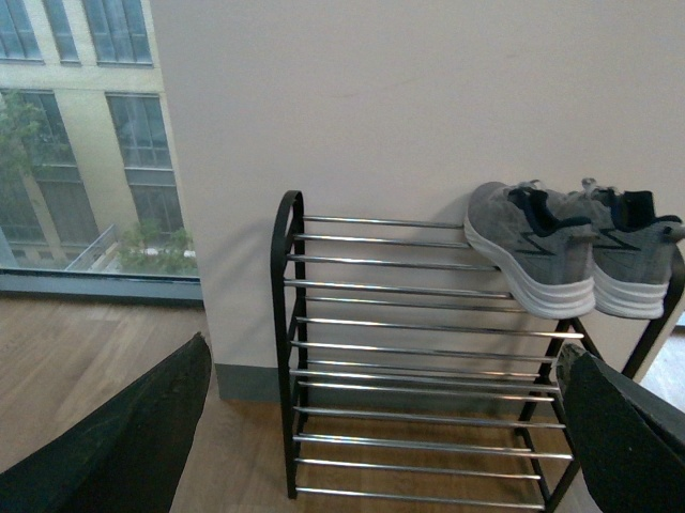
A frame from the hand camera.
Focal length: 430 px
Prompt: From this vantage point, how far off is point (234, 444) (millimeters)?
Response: 846

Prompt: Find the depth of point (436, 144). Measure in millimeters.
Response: 592

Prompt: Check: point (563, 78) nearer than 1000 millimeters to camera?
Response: yes

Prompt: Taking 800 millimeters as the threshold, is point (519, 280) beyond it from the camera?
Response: no

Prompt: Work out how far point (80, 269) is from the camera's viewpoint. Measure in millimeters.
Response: 1360

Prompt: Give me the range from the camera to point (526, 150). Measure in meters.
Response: 0.588

